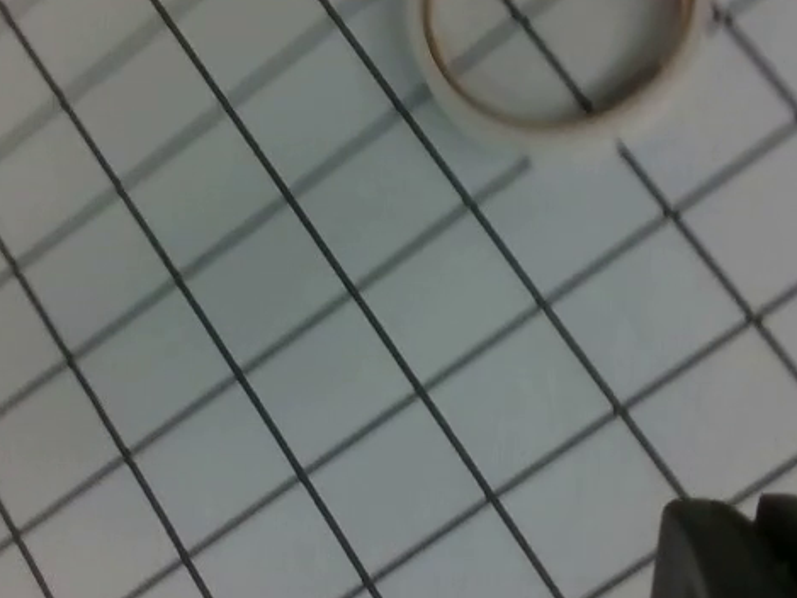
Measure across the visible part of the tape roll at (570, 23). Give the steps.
True span ≈ 9.1 cm
Opposite edges: (408, 23), (706, 23)
Span in pixels = 706 - 408 = 298 px
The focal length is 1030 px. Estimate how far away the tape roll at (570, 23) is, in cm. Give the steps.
Depth = focal length × true span / span in pixels = 1030 × 9.1 / 298 = 31.5 cm
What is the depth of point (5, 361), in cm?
36.7
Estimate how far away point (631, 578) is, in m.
0.31
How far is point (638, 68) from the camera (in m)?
0.33
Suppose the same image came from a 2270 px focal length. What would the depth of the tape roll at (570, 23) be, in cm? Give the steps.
Depth = focal length × true span / span in pixels = 2270 × 9.1 / 298 = 69.3 cm
